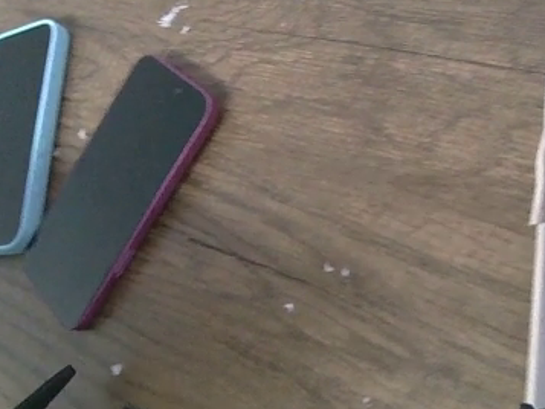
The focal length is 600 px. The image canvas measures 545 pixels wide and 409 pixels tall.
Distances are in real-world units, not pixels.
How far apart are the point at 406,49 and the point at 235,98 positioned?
93mm

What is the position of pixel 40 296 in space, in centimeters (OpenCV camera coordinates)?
(-13.4, 5.4, 35.6)

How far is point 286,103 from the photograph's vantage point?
0.954 ft

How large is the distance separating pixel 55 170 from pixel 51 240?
4.9 cm

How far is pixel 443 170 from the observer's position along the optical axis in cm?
23.7

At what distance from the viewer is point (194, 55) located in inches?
13.17

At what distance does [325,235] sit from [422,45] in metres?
0.093

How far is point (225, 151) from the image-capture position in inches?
12.00

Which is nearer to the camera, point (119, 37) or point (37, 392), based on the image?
point (37, 392)

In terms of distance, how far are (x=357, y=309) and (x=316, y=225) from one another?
43 millimetres

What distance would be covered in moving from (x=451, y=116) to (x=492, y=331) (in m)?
0.089

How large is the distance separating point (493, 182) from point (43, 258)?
253mm

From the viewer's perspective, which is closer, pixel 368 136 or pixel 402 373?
pixel 402 373

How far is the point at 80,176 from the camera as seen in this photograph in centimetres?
34.8

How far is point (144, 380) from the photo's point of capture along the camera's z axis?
0.296 metres

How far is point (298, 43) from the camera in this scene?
29.7 cm

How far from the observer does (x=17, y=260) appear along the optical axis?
0.375m

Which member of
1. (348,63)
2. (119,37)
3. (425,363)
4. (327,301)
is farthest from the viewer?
(119,37)

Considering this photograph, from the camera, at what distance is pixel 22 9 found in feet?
1.457

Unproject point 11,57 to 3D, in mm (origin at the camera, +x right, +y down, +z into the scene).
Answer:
(-171, -97, 412)

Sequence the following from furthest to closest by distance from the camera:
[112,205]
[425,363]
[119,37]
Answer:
[119,37]
[112,205]
[425,363]

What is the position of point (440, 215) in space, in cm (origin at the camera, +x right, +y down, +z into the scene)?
(6.7, 0.5, 23.3)

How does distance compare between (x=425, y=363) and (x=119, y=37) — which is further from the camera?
(x=119, y=37)
